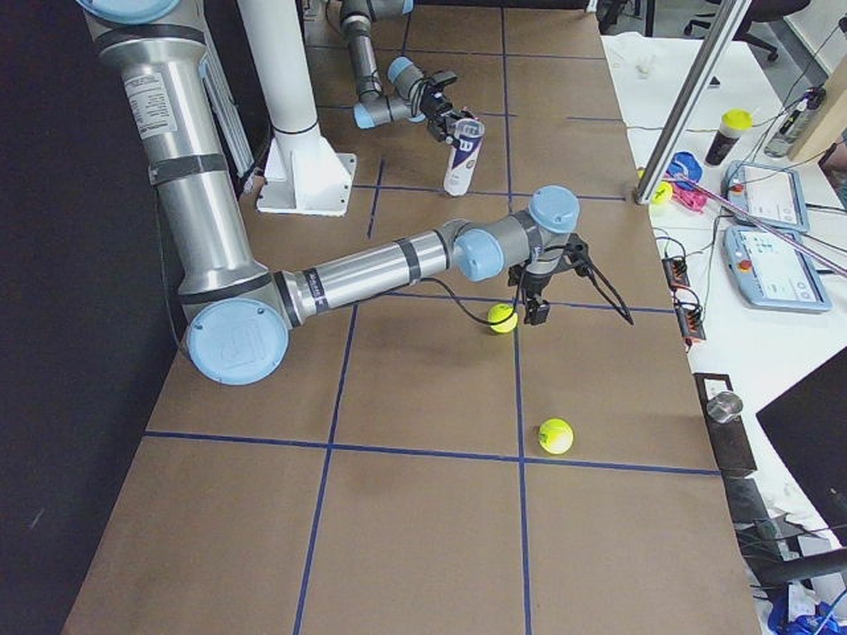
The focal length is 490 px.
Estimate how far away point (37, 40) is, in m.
0.750
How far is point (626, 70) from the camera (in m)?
2.055
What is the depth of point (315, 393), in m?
1.087
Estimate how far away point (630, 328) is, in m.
1.190
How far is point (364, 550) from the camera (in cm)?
91.1
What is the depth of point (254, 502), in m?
0.959
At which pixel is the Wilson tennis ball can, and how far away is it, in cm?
(469, 131), 129.1 cm
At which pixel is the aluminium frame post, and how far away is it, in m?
(725, 24), 1.024 m
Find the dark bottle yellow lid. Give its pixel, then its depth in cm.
(735, 121), 156.0 cm
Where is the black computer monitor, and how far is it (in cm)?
(807, 426), 88.6 cm
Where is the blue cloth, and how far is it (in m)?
(684, 168), 1.670 m
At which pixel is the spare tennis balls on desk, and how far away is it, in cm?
(662, 195), 155.2 cm
